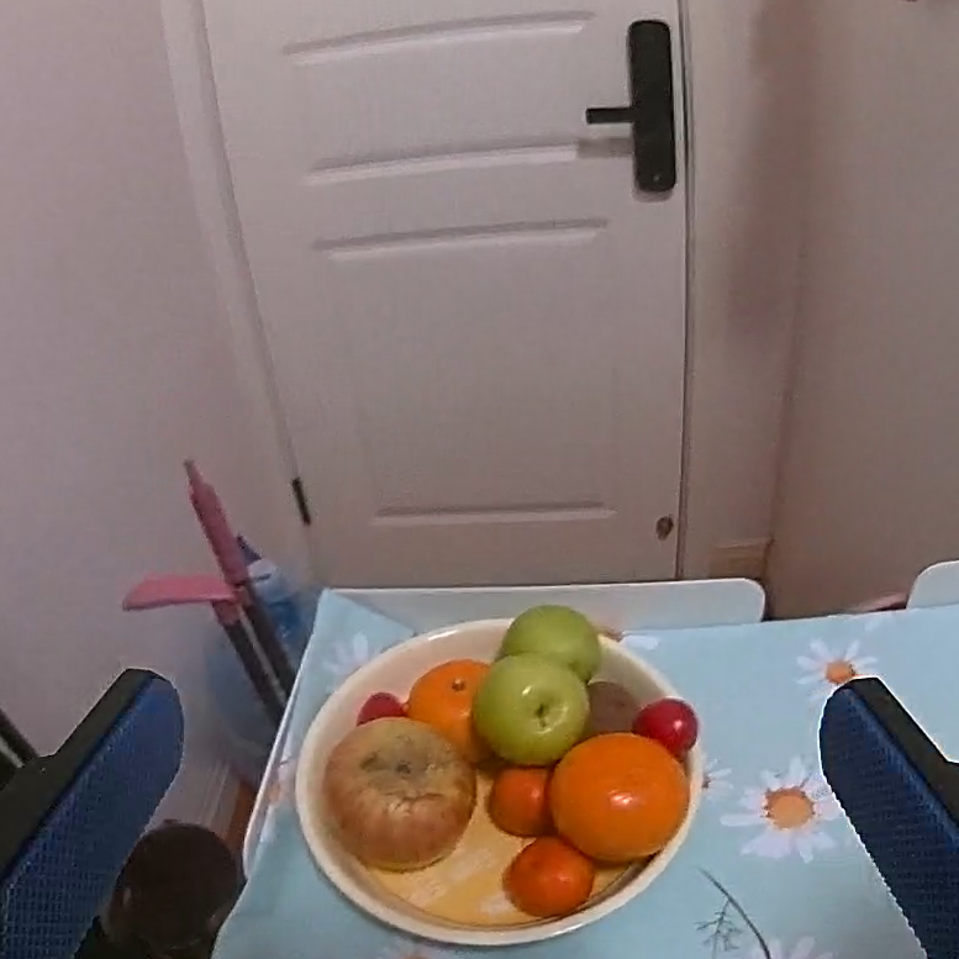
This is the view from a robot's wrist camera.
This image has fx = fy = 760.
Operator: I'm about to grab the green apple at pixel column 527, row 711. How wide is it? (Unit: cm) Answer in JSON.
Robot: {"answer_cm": 5.1}
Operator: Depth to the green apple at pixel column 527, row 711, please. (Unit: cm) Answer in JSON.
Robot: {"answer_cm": 32.4}
